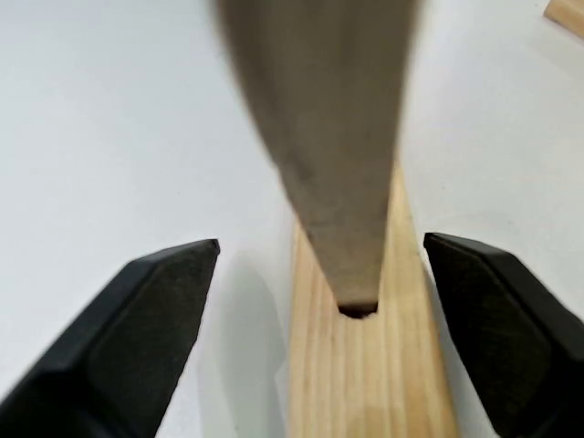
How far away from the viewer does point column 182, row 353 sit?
Roughly 7.7 cm.
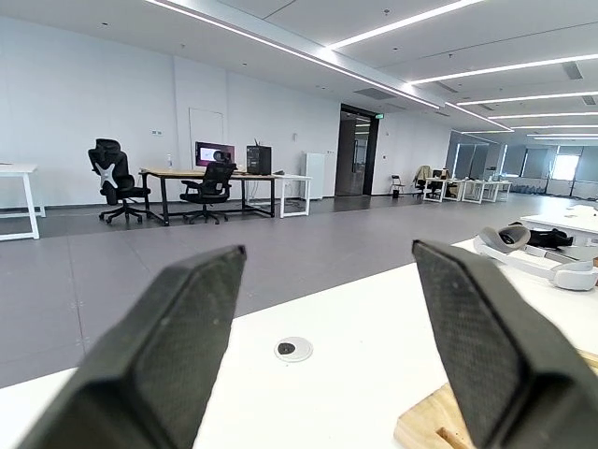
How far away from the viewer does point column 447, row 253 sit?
Roughly 7.6 cm.
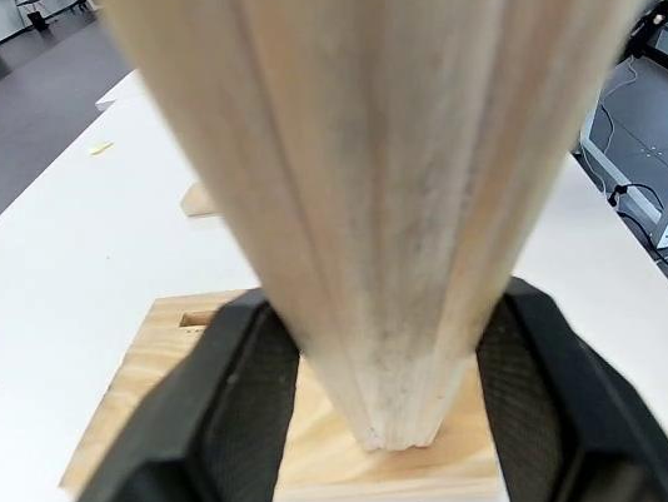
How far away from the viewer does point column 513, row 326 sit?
Roughly 6.2 cm.
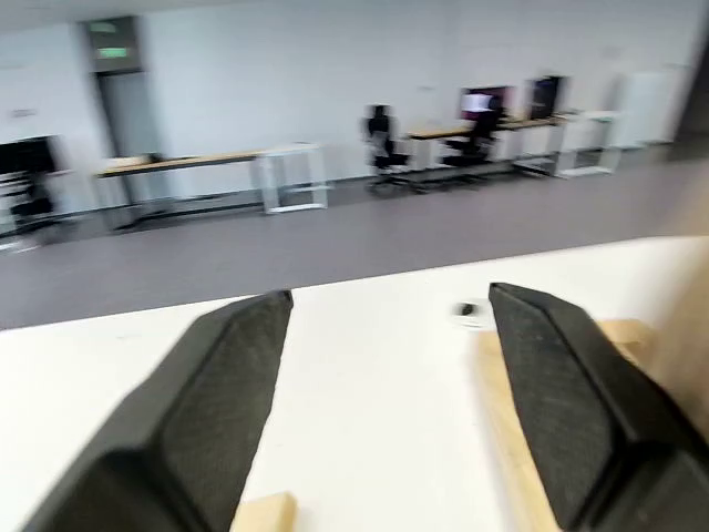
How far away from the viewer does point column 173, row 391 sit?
Roughly 5.4 cm.
